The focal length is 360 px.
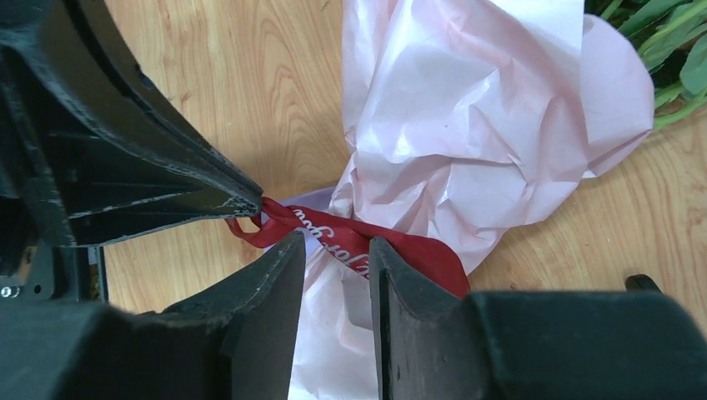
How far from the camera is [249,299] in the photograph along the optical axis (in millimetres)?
80

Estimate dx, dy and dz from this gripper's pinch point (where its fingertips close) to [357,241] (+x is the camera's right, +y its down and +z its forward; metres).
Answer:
(0.009, 0.001, 0.005)

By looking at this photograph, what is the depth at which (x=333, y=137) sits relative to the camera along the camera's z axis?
0.792 feet

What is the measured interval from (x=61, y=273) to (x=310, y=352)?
0.727 feet

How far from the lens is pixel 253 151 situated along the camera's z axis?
25.3 centimetres

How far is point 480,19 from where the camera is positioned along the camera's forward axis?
135mm

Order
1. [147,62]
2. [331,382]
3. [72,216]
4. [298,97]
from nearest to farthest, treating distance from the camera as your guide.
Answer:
1. [72,216]
2. [331,382]
3. [298,97]
4. [147,62]

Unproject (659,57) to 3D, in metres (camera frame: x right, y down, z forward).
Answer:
(0.135, -0.061, 0.155)

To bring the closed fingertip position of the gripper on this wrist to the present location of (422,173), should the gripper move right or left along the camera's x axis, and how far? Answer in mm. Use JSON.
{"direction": "right", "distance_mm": 36}

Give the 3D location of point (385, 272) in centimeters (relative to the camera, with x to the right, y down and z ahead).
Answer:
(1.0, 2.1, 9.9)

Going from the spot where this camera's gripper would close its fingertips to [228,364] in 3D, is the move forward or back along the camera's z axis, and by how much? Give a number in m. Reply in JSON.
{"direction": "back", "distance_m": 0.086}

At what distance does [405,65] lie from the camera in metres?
0.14

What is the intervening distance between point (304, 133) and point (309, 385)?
15.5cm

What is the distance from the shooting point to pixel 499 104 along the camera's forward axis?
141 mm

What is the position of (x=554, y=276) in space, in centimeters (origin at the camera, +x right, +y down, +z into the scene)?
(11.5, 4.4, 19.9)

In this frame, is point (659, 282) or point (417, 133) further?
point (659, 282)

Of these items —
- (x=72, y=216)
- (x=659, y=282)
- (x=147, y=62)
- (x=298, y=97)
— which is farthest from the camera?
(x=147, y=62)

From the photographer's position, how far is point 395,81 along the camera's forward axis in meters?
0.14

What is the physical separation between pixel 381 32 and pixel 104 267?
0.26 m

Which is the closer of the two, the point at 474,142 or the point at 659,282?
the point at 474,142

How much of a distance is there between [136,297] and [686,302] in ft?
1.10

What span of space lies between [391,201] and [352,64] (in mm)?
75

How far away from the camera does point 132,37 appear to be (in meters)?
0.29

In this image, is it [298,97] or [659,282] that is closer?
[659,282]

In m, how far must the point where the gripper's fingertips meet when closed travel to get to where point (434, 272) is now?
0.04

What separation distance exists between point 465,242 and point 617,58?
9.8 cm

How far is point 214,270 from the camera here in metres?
0.24
